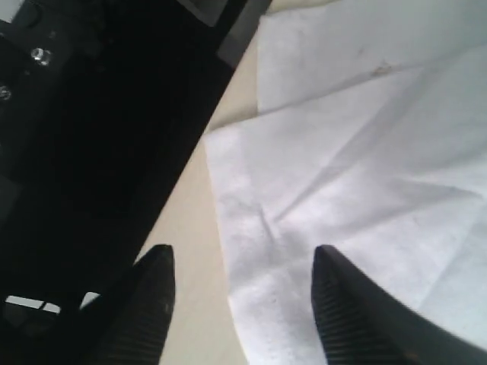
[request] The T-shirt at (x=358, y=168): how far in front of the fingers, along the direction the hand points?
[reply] 5.1 centimeters
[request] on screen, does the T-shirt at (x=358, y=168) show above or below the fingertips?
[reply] above
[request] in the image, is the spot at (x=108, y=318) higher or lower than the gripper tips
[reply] lower
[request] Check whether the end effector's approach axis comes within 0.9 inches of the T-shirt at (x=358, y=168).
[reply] no
